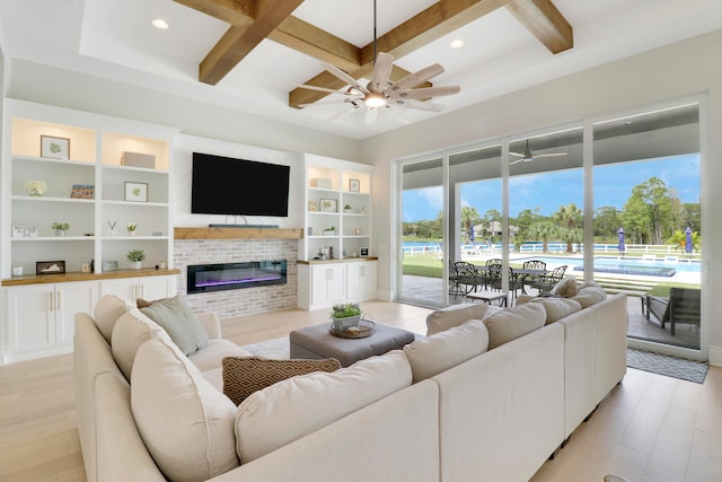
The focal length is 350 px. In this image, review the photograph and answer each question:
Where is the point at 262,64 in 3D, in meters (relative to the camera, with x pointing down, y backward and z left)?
(-2.33, -4.59, 1.31)

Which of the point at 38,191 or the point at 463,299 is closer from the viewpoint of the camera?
the point at 38,191

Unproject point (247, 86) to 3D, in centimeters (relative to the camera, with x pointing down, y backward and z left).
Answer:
(-224, -502, 165)

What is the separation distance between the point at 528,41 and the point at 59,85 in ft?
18.5

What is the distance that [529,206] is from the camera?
5039mm

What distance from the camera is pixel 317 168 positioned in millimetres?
6719

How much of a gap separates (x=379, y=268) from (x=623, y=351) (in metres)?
4.50

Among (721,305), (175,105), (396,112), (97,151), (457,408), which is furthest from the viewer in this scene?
(396,112)

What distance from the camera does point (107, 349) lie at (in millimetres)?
1641

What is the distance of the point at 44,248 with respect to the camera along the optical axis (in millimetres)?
4098

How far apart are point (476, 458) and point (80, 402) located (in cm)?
218

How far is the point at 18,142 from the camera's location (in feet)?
12.9

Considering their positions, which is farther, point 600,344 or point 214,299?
point 214,299

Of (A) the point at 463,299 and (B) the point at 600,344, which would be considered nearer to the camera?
(B) the point at 600,344

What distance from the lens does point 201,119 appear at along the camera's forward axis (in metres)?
5.27

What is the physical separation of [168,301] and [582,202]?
4841 mm

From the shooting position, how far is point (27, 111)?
3.75 meters

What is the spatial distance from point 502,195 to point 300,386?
16.3 ft

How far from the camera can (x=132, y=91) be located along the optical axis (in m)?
4.65

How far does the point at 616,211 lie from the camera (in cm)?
425

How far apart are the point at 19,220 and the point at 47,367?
177 centimetres

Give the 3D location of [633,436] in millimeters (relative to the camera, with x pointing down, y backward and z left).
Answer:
(1292, -2289, -1804)

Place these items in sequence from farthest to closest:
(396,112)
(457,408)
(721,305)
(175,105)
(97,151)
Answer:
(396,112) > (175,105) > (97,151) > (721,305) > (457,408)
